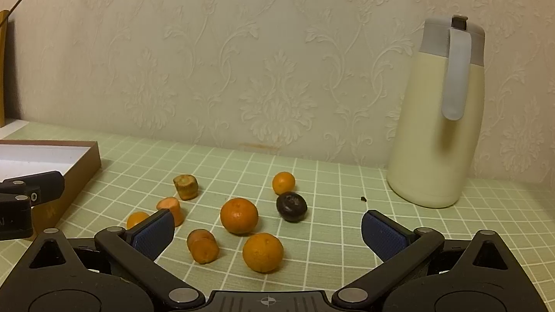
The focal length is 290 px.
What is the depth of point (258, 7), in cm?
46.6
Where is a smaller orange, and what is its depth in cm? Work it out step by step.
Pixel: (284, 181)
Endpoints: (272, 186), (294, 178)
Apparent size = sqrt((294 - 272)**2 + (186 - 178)**2) = 23 px
True size ~ 3.3 cm
Depth = focal length * true size / apparent size = 290 * 3.3 / 23 = 41.6 cm
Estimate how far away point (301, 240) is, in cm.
32.2
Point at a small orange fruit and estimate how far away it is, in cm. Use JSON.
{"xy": [263, 249], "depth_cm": 26.6}
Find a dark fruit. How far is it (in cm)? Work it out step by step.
Pixel: (291, 204)
Endpoints: (280, 195), (303, 217)
Apparent size = sqrt((303 - 280)**2 + (217 - 195)**2) = 32 px
True size ~ 4.0 cm
Depth = focal length * true size / apparent size = 290 * 4.0 / 32 = 36.2 cm
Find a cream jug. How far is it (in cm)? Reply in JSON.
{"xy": [439, 125], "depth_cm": 33.9}
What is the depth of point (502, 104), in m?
0.429
